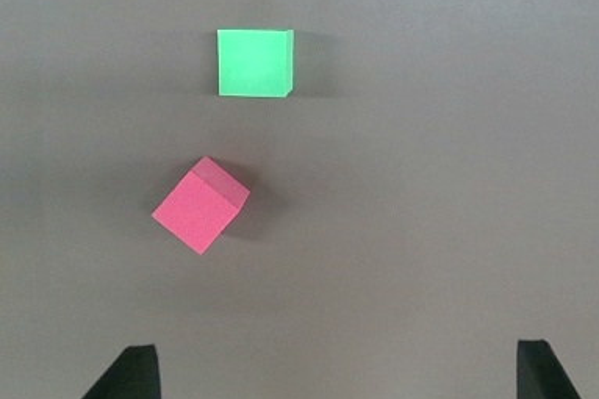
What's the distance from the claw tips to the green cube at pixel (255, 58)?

Close to 414mm.

